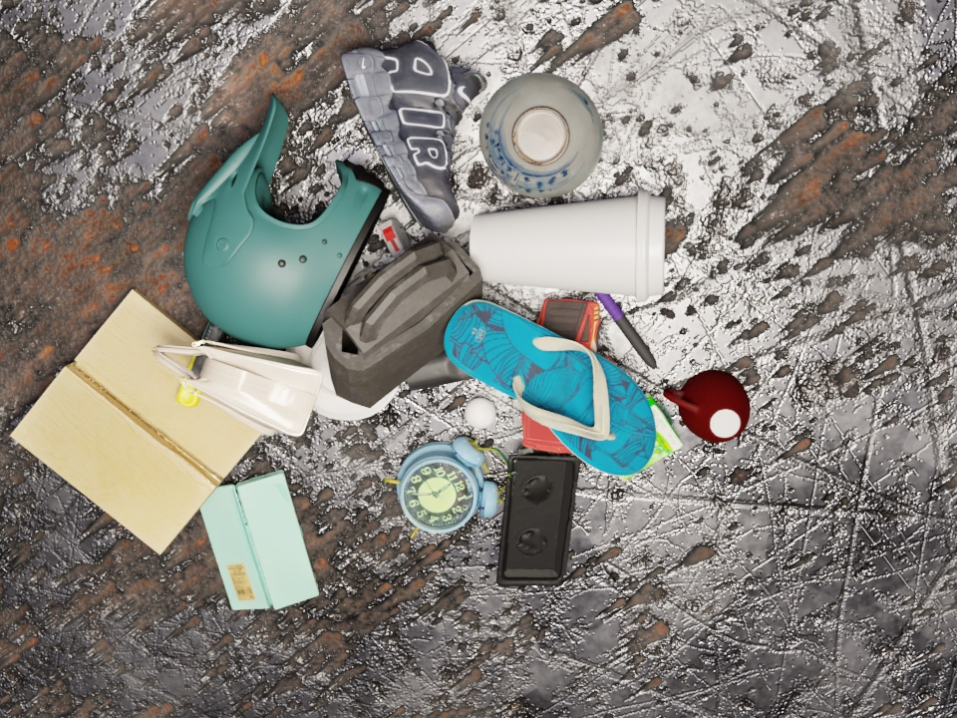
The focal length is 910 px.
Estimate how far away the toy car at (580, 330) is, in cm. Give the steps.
Opposite edges: (572, 298), (549, 453)
True size across the line of sight ≈ 19.1 cm
Apparent size = sqrt((572 - 549)^2 + (453 - 298)^2) = 157 px
Distance from the camera = focal length * true size / apparent size = 910 * 19.1 / 157 = 110.7 cm
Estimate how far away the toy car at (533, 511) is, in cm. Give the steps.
Opposite edges: (545, 454), (528, 585)
True size across the line of sight ≈ 17.0 cm
Apparent size = sqrt((545 - 528)^2 + (585 - 454)^2) = 132 px
Distance from the camera = focal length * true size / apparent size = 910 * 17.0 / 132 = 117.2 cm
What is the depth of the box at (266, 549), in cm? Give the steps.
Opposite edges: (241, 481), (278, 609)
True size across the line of sight ≈ 18.2 cm
Apparent size = sqrt((278 - 241)^2 + (609 - 481)^2) = 133 px
Distance from the camera = focal length * true size / apparent size = 910 * 18.2 / 133 = 124.5 cm
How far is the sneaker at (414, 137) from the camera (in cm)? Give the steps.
Opposite edges: (359, 48), (449, 230)
True size across the line of sight ≈ 23.3 cm
Apparent size = sqrt((449 - 359)^2 + (230 - 48)^2) = 203 px
Distance from the camera = focal length * true size / apparent size = 910 * 23.3 / 203 = 104.4 cm
